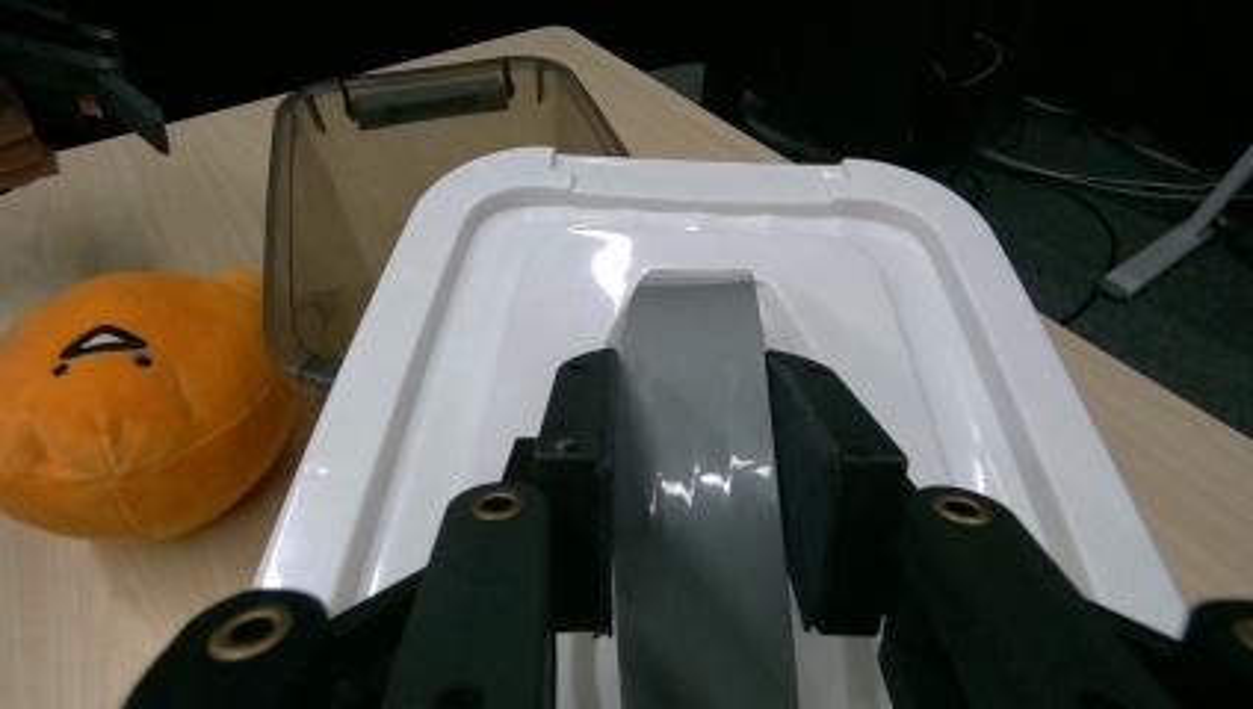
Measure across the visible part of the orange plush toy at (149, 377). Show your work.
True size ≈ 11.9 cm
Opposite edges: (149, 273), (149, 539)
Size in the image = 539 − 273 = 266 px
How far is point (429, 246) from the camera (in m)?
0.176
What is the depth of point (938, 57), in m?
1.604
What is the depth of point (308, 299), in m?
0.263
